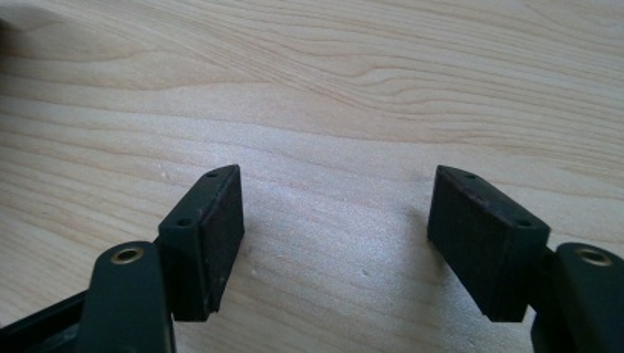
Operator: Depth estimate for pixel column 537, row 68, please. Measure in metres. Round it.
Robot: ~0.15 m
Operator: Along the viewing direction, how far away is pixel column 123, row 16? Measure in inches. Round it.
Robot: ~6 in
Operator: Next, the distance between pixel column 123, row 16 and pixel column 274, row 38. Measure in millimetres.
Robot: ~75 mm
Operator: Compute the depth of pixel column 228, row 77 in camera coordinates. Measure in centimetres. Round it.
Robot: ~14 cm
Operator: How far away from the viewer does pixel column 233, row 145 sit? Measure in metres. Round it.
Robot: ~0.12 m
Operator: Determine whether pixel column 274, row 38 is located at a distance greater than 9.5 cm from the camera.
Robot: Yes
